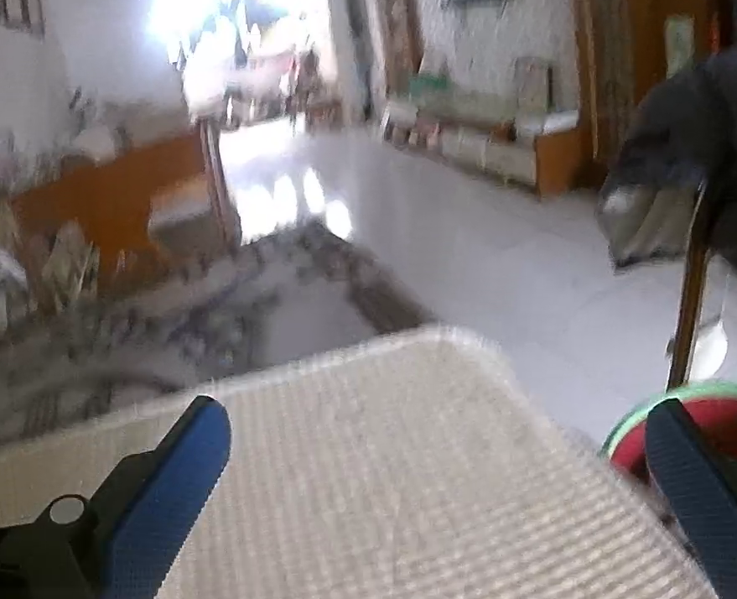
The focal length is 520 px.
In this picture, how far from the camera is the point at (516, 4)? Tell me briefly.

I'd estimate 8.5 ft.

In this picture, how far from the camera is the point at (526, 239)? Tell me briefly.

I'd estimate 7.4 ft.

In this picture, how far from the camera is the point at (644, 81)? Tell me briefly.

I'd estimate 6.5 ft.

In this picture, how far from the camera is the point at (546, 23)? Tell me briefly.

I'd estimate 8.1 ft.

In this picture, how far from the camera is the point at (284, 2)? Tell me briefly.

I'd estimate 15.8 ft.

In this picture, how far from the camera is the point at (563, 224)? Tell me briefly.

I'd estimate 7.5 ft.

